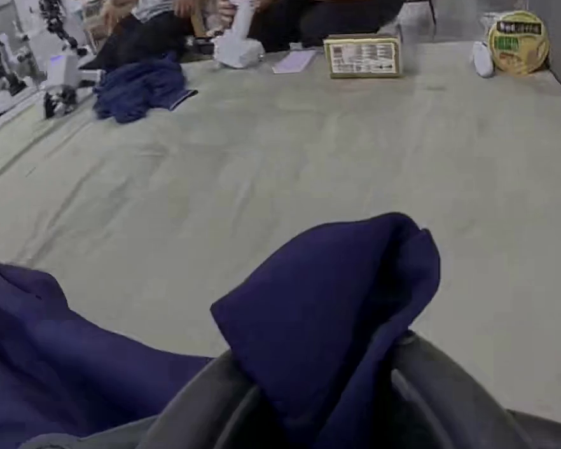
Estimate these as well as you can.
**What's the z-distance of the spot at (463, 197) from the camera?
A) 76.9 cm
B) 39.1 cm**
B

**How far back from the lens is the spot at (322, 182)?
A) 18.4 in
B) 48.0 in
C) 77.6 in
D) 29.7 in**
A

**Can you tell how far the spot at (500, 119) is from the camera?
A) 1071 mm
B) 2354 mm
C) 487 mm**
C

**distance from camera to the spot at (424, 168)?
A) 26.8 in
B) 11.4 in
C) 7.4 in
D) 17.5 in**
D

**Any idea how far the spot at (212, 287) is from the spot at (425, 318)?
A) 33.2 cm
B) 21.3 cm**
B

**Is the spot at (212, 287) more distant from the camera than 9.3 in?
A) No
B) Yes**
B

